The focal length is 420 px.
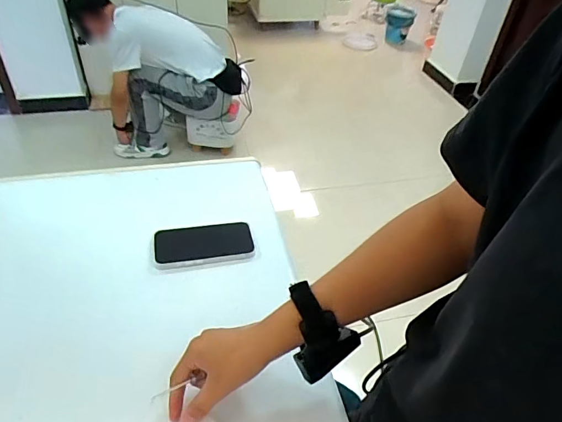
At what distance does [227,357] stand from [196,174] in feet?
1.454

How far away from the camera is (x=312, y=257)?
7.019ft

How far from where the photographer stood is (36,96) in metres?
2.369

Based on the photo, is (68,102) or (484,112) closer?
(484,112)

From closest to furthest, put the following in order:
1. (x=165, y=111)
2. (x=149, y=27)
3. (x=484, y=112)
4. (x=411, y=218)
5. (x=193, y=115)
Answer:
(x=484, y=112) < (x=411, y=218) < (x=149, y=27) < (x=193, y=115) < (x=165, y=111)

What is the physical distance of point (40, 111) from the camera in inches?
98.14

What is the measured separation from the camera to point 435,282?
0.411 metres

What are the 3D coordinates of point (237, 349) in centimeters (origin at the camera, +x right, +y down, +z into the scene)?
(-4.2, 13.6, 41.1)

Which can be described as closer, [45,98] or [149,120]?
[149,120]

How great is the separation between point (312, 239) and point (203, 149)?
0.765m

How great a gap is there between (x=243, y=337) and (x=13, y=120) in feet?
8.030

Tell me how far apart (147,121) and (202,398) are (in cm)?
185.3

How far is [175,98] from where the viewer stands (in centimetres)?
197.8

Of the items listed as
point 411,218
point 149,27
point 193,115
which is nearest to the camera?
point 411,218

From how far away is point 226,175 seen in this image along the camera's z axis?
801 millimetres

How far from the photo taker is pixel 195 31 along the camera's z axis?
1911 mm

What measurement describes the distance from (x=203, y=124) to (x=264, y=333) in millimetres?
1829

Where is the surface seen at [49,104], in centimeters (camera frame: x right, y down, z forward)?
(-133.0, -61.5, 241.6)

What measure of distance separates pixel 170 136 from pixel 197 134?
23.3cm

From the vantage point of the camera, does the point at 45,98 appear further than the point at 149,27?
Yes

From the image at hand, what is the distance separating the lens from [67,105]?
94.95 inches

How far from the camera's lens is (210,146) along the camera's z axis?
224.3 cm

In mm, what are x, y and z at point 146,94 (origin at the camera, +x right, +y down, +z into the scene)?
(-626, -543, 1954)
